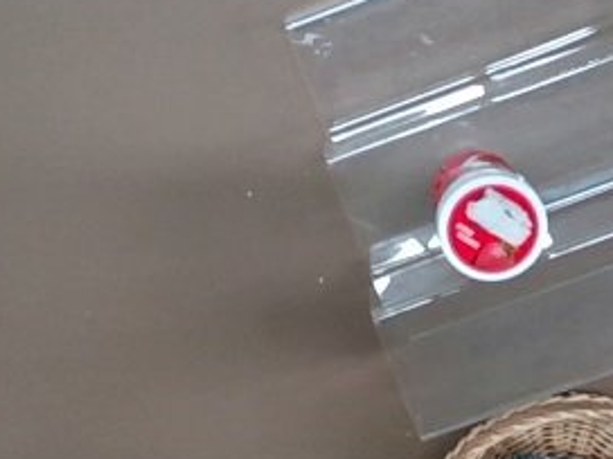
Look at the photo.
Along the optical axis, what's the offset from the point at (x=472, y=248) to the spot near (x=587, y=111)? Give it in cm. No need to be exact.
14 cm
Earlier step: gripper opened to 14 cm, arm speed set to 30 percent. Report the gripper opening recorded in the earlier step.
14 cm
Not the pixel distance, the real one: how far is the spot near (x=587, y=111) from the point at (x=276, y=376)? Give it in cm. No need to be exact.
27 cm
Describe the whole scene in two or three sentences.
A red container with a white-rimmed lid sits on a clear, ridged plastic piece at the right of the view. The rest of the surface is plain brown and mostly empty. The edge of a woven basket shows in the bottom right corner.
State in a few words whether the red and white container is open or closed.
Closed, with its lid on
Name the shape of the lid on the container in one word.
Round
How much distance lies between the point at (x=300, y=439) and the point at (x=39, y=7), point to point? Give it in cm. No need to be exact.
33 cm
Distance from the point at (x=100, y=390) to the point at (x=363, y=410)? Give it in cm. No need to be exact.
18 cm
